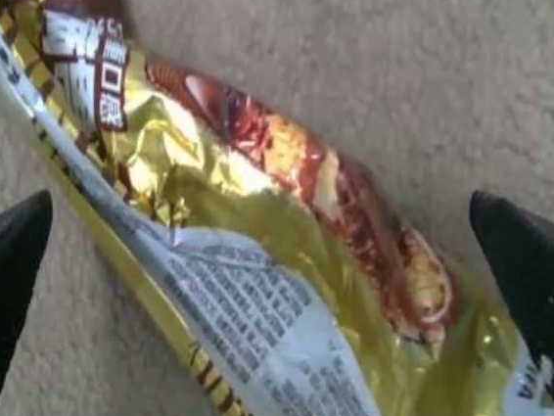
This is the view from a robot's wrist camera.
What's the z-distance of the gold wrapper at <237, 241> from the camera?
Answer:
11.3 centimeters
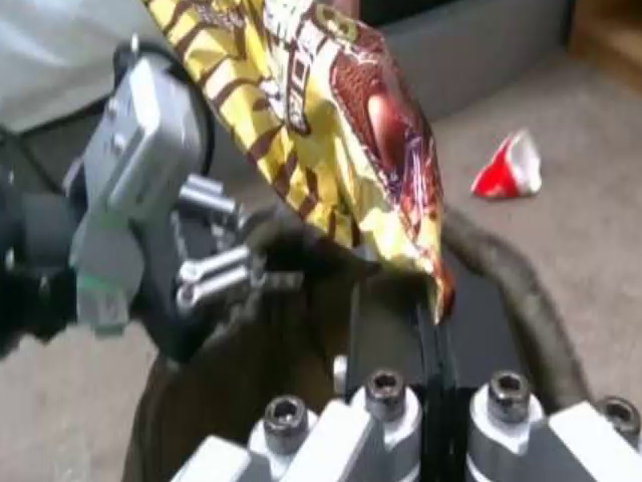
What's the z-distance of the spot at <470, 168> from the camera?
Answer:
99.7 centimeters
